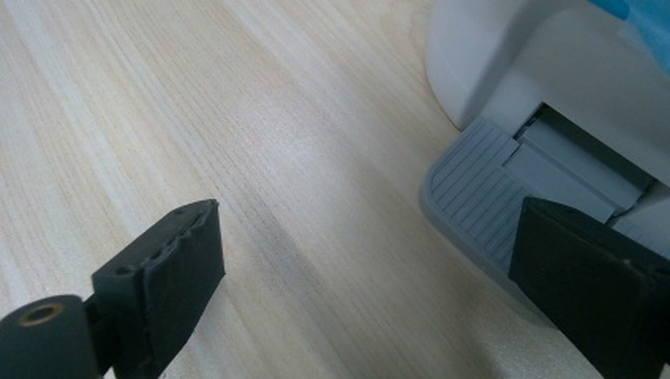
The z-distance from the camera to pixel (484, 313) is 11.0 centimeters.
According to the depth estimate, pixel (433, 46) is 12.9 centimeters from the camera.
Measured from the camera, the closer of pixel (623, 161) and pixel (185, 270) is pixel (185, 270).
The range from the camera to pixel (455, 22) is 11.0 centimeters.
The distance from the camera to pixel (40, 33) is 15.2 centimeters.
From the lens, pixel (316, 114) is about 13.9 centimeters away.
